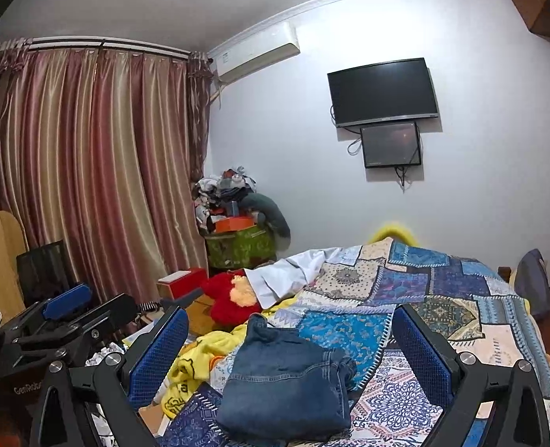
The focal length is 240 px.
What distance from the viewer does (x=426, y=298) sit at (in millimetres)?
552

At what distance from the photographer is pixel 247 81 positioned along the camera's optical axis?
2.026 m

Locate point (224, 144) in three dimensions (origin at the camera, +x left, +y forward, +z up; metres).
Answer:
(0.515, 2.312, 0.796)

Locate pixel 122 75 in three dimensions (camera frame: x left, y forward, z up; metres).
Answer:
(1.347, 1.502, 1.292)

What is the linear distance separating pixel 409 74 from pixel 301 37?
0.988 metres

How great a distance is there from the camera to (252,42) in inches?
68.42

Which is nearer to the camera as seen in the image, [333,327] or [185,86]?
[333,327]

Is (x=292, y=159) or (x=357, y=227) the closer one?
(x=357, y=227)

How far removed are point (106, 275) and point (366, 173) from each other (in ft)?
6.627

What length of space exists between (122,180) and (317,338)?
68.53 inches

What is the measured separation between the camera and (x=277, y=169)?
6.661ft

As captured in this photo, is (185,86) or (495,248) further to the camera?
(185,86)

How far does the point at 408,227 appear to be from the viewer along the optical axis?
1.518 meters

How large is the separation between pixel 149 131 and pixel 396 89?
1940 millimetres

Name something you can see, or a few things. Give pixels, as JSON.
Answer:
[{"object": "patchwork bedspread", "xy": [406, 285]}]

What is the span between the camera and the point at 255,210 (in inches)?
75.72

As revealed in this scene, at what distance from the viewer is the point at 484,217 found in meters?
1.166

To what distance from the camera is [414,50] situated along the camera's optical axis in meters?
1.177
